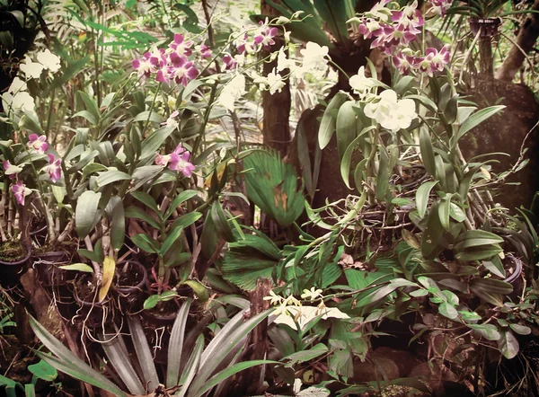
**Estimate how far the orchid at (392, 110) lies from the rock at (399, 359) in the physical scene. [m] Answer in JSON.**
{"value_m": 0.96}

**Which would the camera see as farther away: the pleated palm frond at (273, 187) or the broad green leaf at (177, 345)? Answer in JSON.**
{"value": "pleated palm frond"}

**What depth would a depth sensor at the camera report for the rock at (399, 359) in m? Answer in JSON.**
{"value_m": 2.60}

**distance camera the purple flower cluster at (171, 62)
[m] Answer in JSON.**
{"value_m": 2.22}

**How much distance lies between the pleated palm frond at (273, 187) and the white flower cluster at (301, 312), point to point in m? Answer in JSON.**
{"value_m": 0.70}

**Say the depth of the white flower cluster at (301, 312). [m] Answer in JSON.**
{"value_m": 2.07}

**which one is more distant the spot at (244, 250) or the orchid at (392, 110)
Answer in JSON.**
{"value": "spot at (244, 250)"}

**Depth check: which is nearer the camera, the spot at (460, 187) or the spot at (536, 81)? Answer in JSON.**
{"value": "spot at (460, 187)"}

